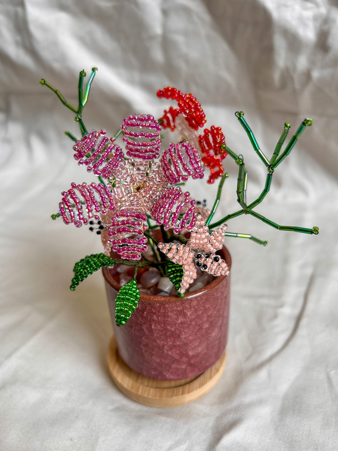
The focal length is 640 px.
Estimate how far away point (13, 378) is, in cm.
40.7
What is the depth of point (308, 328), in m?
0.434
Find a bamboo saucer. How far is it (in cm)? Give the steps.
Location: (160, 387)
Endpoints: (111, 376), (212, 388)
Size in pixels = √((212 − 111)² + (388 − 376)²) = 102 px
Physical size ≈ 6.2 cm
Distance = focal length × physical size / size in pixels = 640 × 6.2 / 102 = 38.9 cm
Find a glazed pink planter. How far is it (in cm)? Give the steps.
Location: (174, 329)
Endpoints: (117, 346), (228, 312)
Size in pixels = √((228 − 117)² + (346 − 312)²) = 116 px
Physical size ≈ 6.6 cm
Distance = focal length × physical size / size in pixels = 640 × 6.6 / 116 = 36.4 cm
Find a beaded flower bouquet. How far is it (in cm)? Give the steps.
Location: (161, 243)
Endpoints: (159, 92), (170, 403)
Size in pixels = √((170 − 159)² + (403 − 92)²) = 311 px
Physical size ≈ 16.7 cm
Distance = focal length × physical size / size in pixels = 640 × 16.7 / 311 = 34.4 cm
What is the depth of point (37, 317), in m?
0.452
